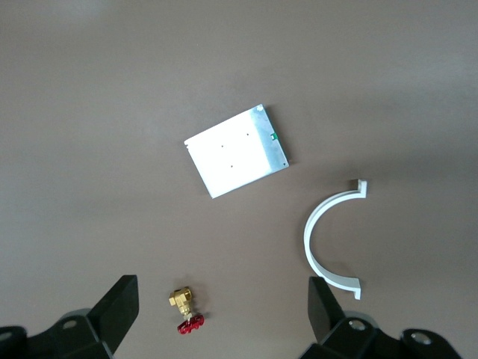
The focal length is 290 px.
Gripper tips nearest to the flat silver metal plate at column 237, row 149 or the red handle at column 196, row 322? The flat silver metal plate
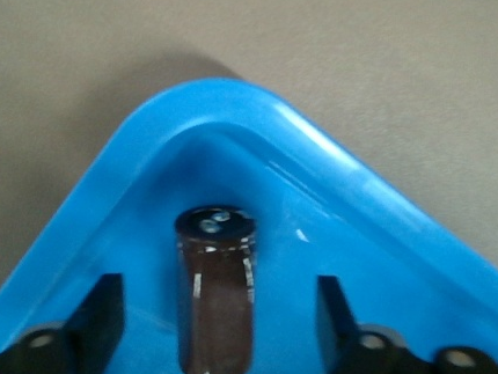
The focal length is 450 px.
Gripper tips nearest to the capacitor or the tray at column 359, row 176? The capacitor
